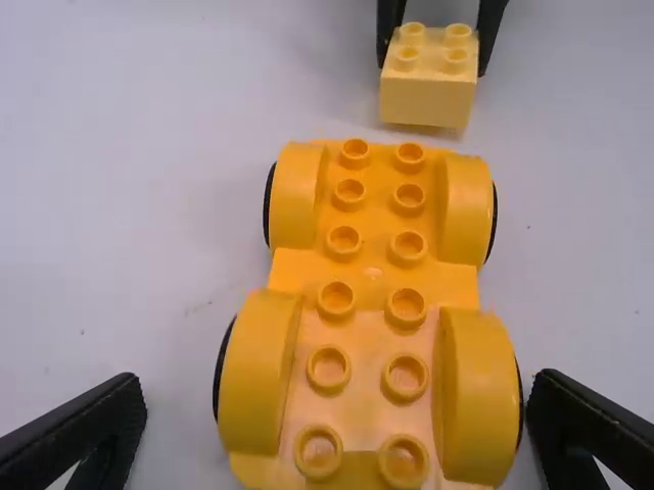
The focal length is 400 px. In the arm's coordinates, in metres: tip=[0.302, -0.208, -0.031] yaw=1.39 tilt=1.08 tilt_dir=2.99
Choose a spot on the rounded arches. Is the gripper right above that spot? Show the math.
Rounded arches: at (478, 393)
Going straight down, the gripper lands at: (337, 393)
Gap right in the picture ≈ 0.027 m
Gap up in the picture ≈ -0.006 m
Picture right, in the arm's axes = (cos(yaw), sin(yaw)) = (cos(1.39), sin(1.39)) = (0.180, 0.984)
Picture up, in the arm's axes = (-sin(yaw), cos(yaw)) = (-0.984, 0.180)
Move = gap right · picture right + gap up · picture up = 0.027 · (0.180, 0.984) + (-0.006) · (-0.984, 0.180) = (0.011, 0.025) m
Goal = tip + move = (0.302, -0.208) + (0.011, 0.025) = (0.313, -0.183) m
Distance to move = √(0.011² + 0.025²) = 0.027 m
Lined up (within 0.02 m)? 0.027 ≥ 0.02, so no
